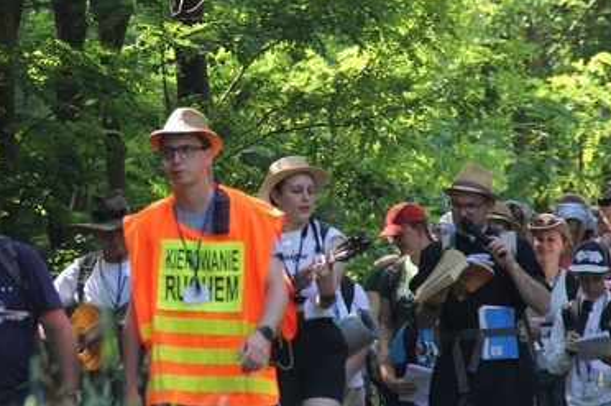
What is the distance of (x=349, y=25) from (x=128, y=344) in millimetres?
16723

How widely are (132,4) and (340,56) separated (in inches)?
474

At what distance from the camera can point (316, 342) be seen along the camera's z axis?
1714 cm

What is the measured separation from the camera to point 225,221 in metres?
15.1

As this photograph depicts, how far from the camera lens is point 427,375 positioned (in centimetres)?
2122

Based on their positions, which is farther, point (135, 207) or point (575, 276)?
point (135, 207)

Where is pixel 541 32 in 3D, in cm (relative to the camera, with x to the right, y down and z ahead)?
(387, -281, 5593)

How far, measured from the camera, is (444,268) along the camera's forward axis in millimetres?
18257

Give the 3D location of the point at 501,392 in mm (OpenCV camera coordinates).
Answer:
(1061, 1022, 18427)

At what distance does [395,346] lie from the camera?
2152cm

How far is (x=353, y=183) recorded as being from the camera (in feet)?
116

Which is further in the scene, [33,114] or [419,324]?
[33,114]

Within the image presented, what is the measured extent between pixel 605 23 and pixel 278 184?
37.8 metres

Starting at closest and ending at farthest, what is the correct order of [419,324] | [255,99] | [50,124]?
1. [419,324]
2. [50,124]
3. [255,99]

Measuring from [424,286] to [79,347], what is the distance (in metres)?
1.94

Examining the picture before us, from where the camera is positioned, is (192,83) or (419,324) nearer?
(419,324)

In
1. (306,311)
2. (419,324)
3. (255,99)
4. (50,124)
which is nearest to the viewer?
(306,311)

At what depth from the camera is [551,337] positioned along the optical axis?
69.5 ft

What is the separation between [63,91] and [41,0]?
0.79 meters

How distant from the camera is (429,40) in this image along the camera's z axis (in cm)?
3549

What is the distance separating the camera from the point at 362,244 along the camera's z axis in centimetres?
1796

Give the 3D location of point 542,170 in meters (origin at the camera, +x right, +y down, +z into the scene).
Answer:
(3.61, -0.50, 51.84)

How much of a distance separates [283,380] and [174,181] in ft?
6.65
